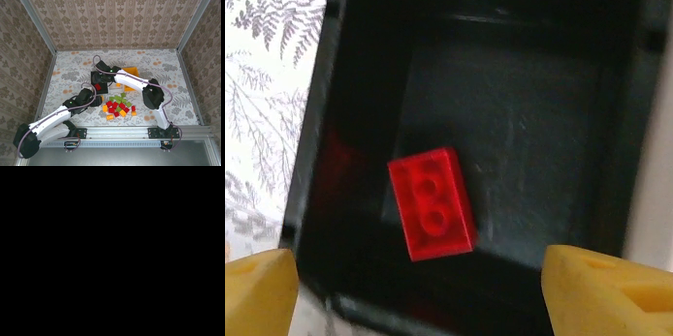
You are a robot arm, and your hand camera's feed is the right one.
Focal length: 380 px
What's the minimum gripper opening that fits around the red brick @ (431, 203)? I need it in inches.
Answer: 1.4 inches
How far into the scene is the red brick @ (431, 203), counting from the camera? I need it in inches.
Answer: 7.3 inches
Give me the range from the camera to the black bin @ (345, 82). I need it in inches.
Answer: 6.1 inches
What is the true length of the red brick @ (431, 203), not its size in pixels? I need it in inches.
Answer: 2.0 inches
